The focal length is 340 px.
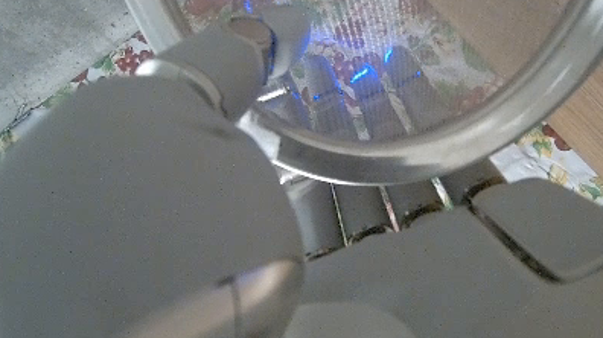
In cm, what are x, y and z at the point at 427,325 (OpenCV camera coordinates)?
(2.1, 2.4, 5.5)

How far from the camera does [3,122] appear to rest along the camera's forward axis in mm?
787

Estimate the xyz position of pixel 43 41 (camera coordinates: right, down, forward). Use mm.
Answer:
(-458, -216, 704)

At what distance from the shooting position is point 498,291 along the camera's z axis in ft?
0.179

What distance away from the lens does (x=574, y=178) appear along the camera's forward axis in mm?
403

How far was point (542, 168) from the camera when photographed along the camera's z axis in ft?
1.375

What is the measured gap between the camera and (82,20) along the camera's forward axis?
704 millimetres

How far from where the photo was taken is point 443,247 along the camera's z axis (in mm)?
66

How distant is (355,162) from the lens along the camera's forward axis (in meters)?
0.108

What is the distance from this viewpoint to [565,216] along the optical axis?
61mm

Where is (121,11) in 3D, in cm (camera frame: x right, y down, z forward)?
(-34.0, -28.4, 72.0)

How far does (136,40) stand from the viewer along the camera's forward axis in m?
0.730
